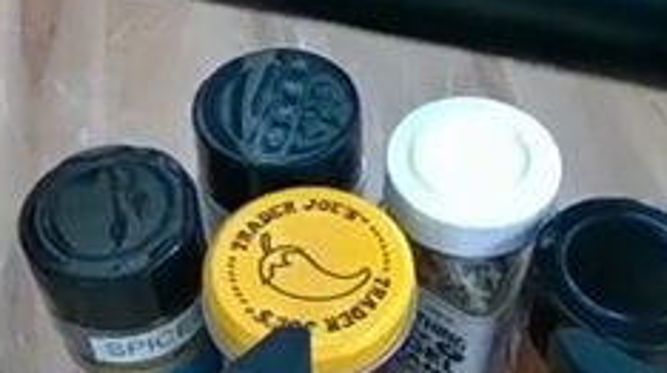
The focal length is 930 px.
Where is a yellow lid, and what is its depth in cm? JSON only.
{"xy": [309, 263], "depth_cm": 21.2}
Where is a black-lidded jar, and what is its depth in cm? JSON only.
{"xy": [277, 106], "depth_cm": 24.0}
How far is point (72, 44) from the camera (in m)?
0.42
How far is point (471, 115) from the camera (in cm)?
24.1
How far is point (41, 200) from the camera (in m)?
0.23
